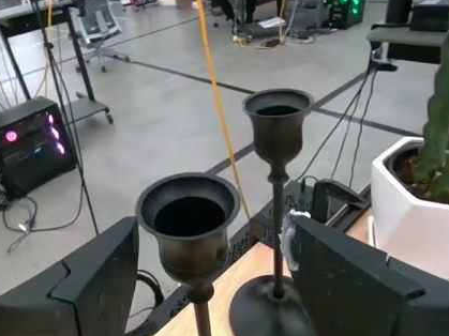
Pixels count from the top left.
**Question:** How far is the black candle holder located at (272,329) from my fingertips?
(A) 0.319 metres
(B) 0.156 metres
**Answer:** (B) 0.156 metres

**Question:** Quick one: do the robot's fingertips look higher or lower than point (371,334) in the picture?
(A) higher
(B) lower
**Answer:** (A) higher

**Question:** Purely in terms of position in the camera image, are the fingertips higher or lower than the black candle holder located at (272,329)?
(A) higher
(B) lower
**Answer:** (A) higher

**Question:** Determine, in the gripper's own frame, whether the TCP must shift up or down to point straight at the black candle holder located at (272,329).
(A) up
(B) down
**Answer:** (B) down

